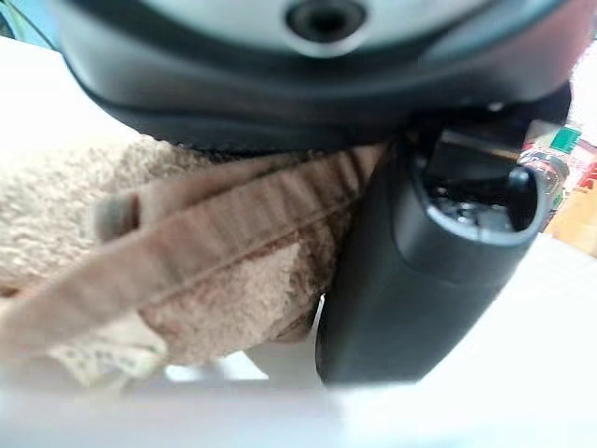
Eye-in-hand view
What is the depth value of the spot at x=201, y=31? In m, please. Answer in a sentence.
The estimated depth of the spot at x=201, y=31 from the camera is 0.040 m.
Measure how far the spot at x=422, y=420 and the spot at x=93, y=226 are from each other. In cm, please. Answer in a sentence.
The spot at x=422, y=420 and the spot at x=93, y=226 are 13.1 cm apart.
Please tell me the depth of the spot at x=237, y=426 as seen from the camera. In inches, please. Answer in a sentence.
Looking through the camera, the spot at x=237, y=426 is about 3.8 in away.
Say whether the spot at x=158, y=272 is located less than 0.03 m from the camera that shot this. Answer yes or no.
No
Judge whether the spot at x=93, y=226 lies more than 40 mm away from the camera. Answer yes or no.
Yes
